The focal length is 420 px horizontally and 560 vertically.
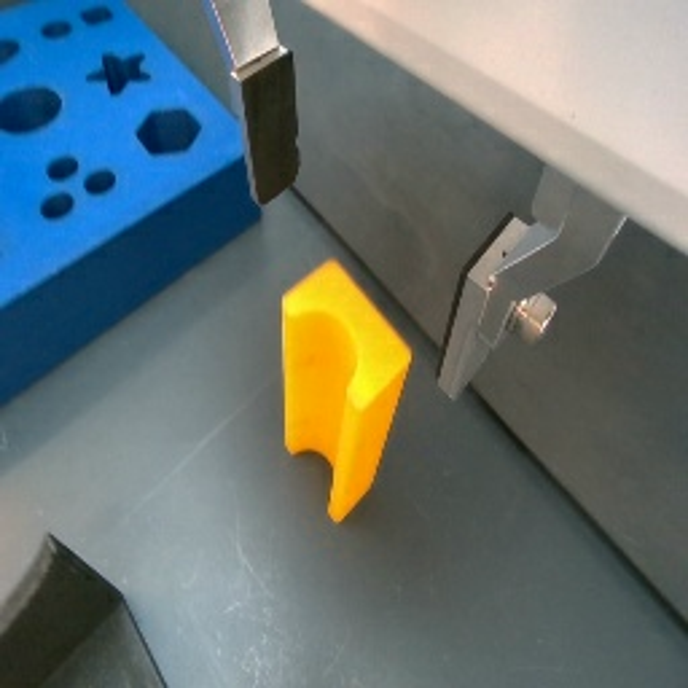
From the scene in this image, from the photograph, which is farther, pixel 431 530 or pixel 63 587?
pixel 431 530

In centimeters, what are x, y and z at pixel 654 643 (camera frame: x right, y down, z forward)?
(16.5, 11.7, 21.6)

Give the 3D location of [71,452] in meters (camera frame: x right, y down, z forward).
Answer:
(-0.149, 0.046, 0.234)

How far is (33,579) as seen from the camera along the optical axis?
5.70 inches

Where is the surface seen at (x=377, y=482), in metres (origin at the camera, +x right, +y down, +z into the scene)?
(0.024, 0.060, 0.241)

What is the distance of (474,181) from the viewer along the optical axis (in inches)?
10.37

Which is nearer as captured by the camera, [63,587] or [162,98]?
[63,587]

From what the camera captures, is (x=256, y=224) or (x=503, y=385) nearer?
(x=503, y=385)

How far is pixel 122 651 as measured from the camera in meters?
0.189

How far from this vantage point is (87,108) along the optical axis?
0.289 metres

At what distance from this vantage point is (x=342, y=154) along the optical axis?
0.311 m

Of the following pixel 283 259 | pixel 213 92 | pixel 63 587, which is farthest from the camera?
pixel 213 92

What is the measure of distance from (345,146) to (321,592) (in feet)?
0.745

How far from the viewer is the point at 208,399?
0.256 metres

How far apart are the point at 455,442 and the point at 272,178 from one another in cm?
17.1

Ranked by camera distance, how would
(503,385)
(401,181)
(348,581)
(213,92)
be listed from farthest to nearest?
(213,92), (401,181), (503,385), (348,581)

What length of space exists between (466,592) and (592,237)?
178 mm

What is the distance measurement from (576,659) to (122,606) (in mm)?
225

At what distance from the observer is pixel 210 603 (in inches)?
8.16

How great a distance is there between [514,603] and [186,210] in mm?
258

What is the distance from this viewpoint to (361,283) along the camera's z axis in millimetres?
305

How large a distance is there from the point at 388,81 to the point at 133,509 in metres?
0.260

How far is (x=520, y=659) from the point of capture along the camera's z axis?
0.681 ft
